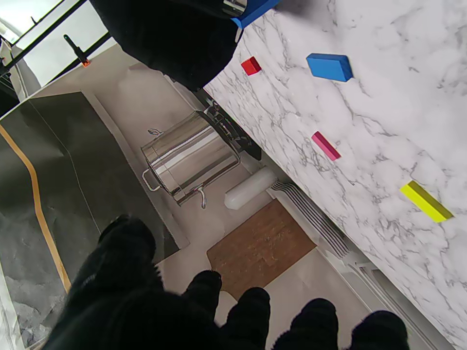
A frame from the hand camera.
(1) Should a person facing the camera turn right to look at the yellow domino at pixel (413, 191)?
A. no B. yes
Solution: A
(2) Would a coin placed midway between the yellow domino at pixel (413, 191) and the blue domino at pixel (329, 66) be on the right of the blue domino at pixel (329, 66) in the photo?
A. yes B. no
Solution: A
